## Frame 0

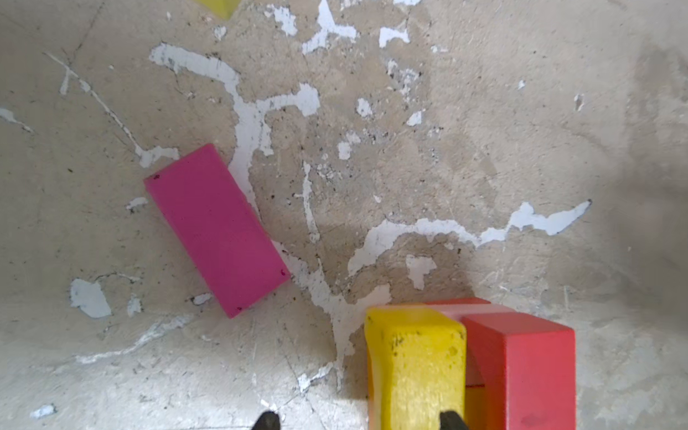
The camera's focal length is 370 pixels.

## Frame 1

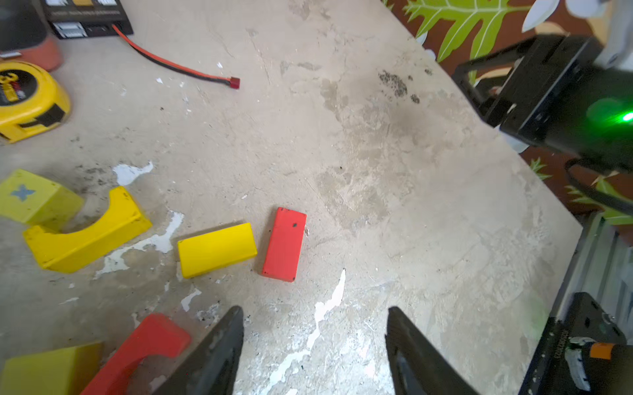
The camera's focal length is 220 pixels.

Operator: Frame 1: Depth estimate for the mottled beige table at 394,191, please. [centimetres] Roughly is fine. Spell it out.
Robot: twenty-nine centimetres
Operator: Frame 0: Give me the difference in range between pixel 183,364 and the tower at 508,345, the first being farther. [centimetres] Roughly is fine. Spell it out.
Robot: three centimetres
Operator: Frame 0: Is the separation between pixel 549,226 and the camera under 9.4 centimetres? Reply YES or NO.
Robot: NO
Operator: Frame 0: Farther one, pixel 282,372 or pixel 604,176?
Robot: pixel 604,176
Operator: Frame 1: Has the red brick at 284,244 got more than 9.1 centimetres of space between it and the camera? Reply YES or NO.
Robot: YES
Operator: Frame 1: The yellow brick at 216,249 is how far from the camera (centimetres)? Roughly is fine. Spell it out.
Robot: nineteen centimetres
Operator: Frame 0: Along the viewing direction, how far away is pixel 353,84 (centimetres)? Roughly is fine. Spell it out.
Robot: eighteen centimetres
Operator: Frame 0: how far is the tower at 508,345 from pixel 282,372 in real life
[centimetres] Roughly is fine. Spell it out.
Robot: ten centimetres
